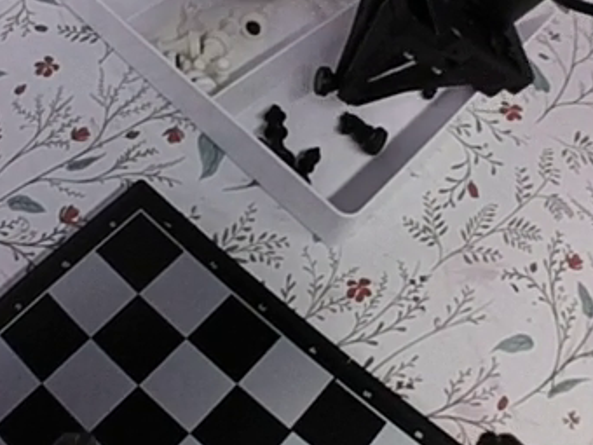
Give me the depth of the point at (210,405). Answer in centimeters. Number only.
25.7
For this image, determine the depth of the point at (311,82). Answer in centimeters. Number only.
36.8
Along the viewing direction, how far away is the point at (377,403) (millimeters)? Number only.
269
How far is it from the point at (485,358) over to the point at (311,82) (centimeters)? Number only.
19.7
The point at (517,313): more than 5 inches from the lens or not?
yes
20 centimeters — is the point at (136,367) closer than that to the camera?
no
